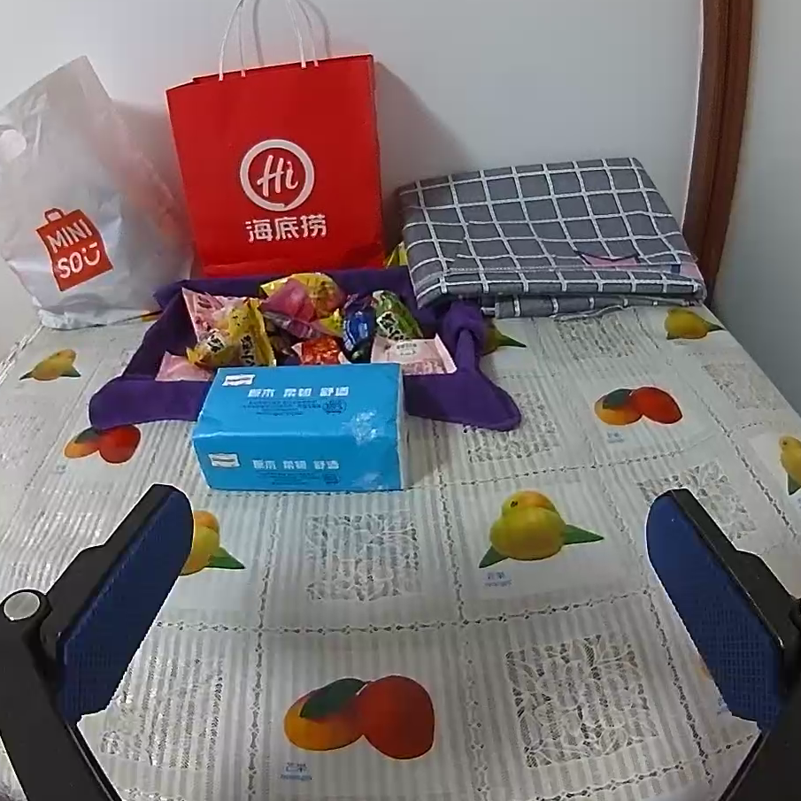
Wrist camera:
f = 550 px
Operator: What's the camera depth reading for the white plastic bag near (88, 226)?
Robot: Approximately 54.2 centimeters
Operator: Does the blue tissue pack have a width larger than 4 centimeters? Return a boolean.
Robot: True
Operator: The purple cloth near (456, 397) — depth?
Robot: Approximately 45.2 centimeters
